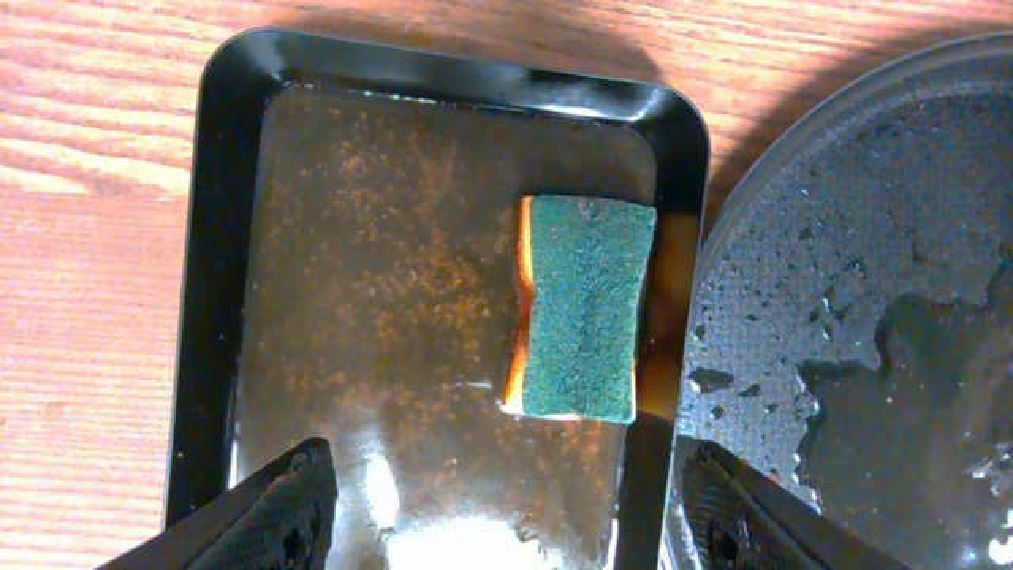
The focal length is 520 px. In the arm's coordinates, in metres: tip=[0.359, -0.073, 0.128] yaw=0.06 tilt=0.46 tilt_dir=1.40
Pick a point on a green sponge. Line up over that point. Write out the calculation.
Green sponge: at (584, 306)
Spot straight below the gripper: (475, 359)
Error right in the image ≈ 0.042 m
Error up in the image ≈ 0.025 m
Image right, in the arm's axes = (cos(yaw), sin(yaw)) = (cos(0.06), sin(0.06)) = (0.998, 0.060)
Image up, in the arm's axes = (-sin(yaw), cos(yaw)) = (-0.060, 0.998)
Move = error right × image right + error up × image up = 0.042 × (0.998, 0.060) + 0.025 × (-0.060, 0.998) = (0.040, 0.027) m
New position = tip + move = (0.359, -0.073) + (0.040, 0.027) = (0.399, -0.046) m
Length of the move = √(0.040² + 0.027²) = 0.048 m
Lined up to begin with (within 0.02 m)? 0.048 ≥ 0.02, so no
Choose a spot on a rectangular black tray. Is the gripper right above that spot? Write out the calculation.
Rectangular black tray: at (214, 285)
Spot straight below the gripper: (475, 359)
Error right in the image ≈ -0.101 m
Error up in the image ≈ 0.031 m
Image right, in the arm's axes = (cos(yaw), sin(yaw)) = (cos(0.06), sin(0.06)) = (0.998, 0.060)
Image up, in the arm's axes = (-sin(yaw), cos(yaw)) = (-0.060, 0.998)
Move = error right × image right + error up × image up = -0.101 × (0.998, 0.060) + 0.031 × (-0.060, 0.998) = (-0.103, 0.025) m
New position = tip + move = (0.359, -0.073) + (-0.103, 0.025) = (0.256, -0.048) m
Length of the move = √((-0.103)² + 0.025²) = 0.106 m
Lined up (within 0.02 m)? 0.106 ≥ 0.02, so no
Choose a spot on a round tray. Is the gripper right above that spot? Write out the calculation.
Round tray: at (887, 317)
Spot straight below the gripper: (475, 359)
Error right in the image ≈ 0.196 m
Error up in the image ≈ 0.018 m
Image right, in the arm's axes = (cos(yaw), sin(yaw)) = (cos(0.06), sin(0.06)) = (0.998, 0.060)
Image up, in the arm's axes = (-sin(yaw), cos(yaw)) = (-0.060, 0.998)
Move = error right × image right + error up × image up = 0.196 × (0.998, 0.060) + 0.018 × (-0.060, 0.998) = (0.195, 0.030) m
New position = tip + move = (0.359, -0.073) + (0.195, 0.030) = (0.554, -0.043) m
Length of the move = √(0.195² + 0.030²) = 0.197 m
Lined up (within 0.02 m)? 0.197 ≥ 0.02, so no
